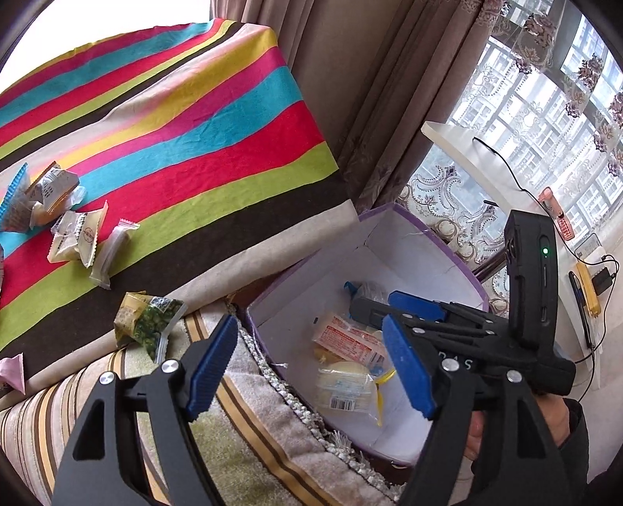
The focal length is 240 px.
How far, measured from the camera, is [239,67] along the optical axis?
274 mm

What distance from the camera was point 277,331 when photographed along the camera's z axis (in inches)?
12.47

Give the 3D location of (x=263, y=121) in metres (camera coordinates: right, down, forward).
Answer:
(-0.066, -0.183, 0.295)

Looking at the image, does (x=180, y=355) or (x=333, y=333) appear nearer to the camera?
(x=180, y=355)

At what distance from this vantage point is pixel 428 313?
202 mm

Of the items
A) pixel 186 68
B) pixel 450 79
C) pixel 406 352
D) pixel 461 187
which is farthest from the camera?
pixel 461 187

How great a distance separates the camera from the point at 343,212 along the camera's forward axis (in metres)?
0.28

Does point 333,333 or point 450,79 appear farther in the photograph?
point 450,79

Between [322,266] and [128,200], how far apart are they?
0.27 metres

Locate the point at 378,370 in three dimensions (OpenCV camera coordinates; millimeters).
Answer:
(87, 151, 277)

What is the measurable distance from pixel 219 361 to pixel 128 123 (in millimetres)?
410

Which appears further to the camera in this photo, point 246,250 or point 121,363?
point 246,250

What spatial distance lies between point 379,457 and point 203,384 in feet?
0.62

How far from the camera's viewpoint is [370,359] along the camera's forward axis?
0.927ft

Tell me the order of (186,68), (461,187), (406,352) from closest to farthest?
(406,352), (186,68), (461,187)

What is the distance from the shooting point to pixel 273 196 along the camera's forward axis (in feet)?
0.86

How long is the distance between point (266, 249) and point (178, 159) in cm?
17.3

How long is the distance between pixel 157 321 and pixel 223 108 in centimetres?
30.1

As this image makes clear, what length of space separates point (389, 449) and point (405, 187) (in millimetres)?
1101

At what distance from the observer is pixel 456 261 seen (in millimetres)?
355

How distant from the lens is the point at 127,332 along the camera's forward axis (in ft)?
0.37

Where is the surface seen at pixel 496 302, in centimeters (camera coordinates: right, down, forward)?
(89.4, 23.7, 90.1)

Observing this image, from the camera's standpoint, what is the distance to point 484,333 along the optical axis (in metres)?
0.12
